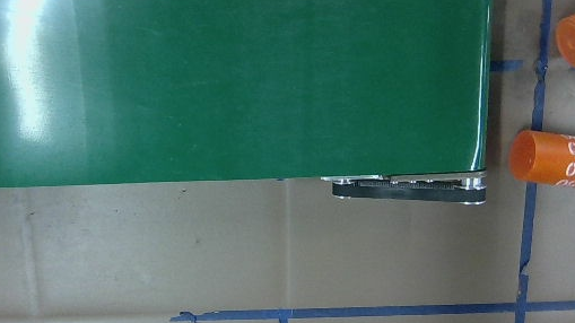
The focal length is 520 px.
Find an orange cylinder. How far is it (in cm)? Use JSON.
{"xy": [543, 157], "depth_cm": 45.3}
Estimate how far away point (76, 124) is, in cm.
40.9
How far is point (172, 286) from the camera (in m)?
0.516
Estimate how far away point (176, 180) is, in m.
0.418
